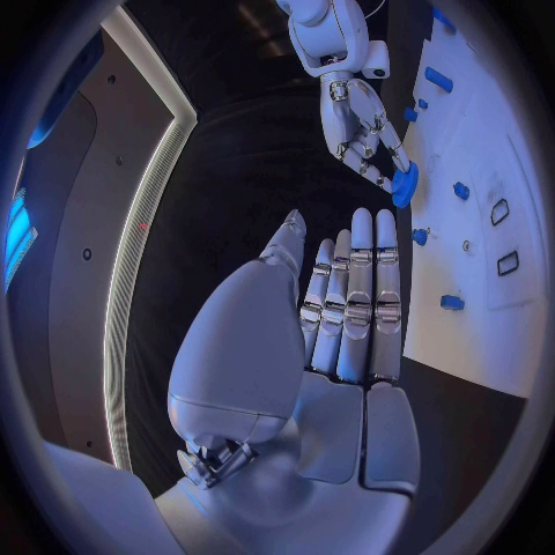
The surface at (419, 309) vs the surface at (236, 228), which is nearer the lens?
The surface at (419, 309).
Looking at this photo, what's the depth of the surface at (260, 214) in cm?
71.3cm.
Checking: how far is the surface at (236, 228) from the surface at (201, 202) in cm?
35.2cm.
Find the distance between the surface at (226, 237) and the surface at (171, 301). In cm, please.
48.1cm.
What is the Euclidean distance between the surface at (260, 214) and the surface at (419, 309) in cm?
66.8cm.
